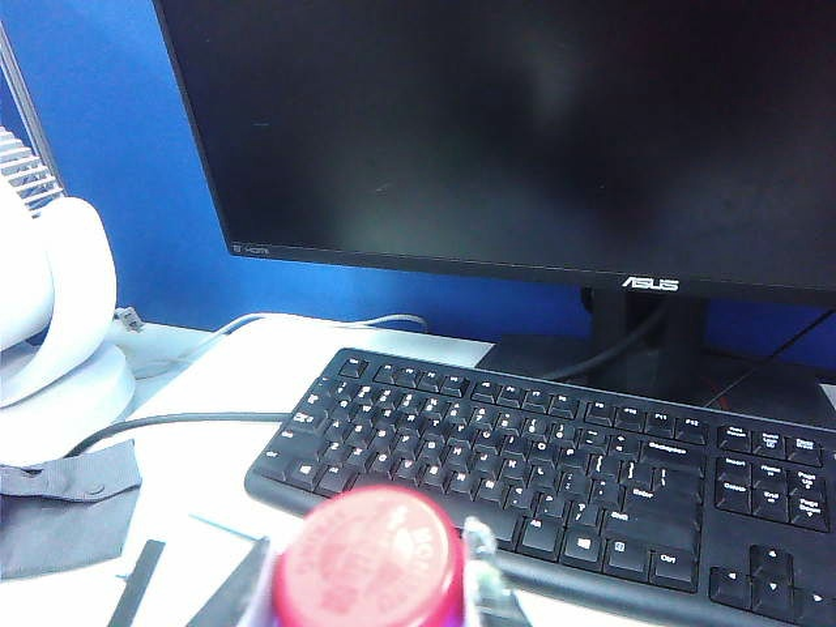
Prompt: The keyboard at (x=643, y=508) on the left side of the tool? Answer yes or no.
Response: no

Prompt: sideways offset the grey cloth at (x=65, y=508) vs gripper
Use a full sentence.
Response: Measured left/right from the fingertips, the grey cloth at (x=65, y=508) sits 241 mm to the left.

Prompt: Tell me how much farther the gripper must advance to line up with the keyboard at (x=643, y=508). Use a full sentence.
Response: The axial distance from the jaws to the keyboard at (x=643, y=508) is 177 mm.

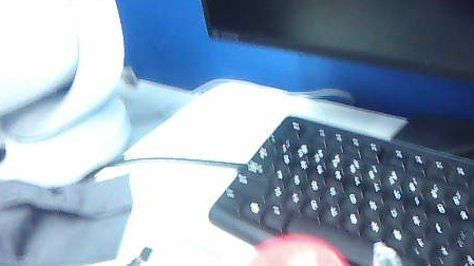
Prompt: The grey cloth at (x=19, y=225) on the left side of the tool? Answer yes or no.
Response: yes

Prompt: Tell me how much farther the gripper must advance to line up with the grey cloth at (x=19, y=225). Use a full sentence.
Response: The axial distance from the jaws to the grey cloth at (x=19, y=225) is 220 mm.

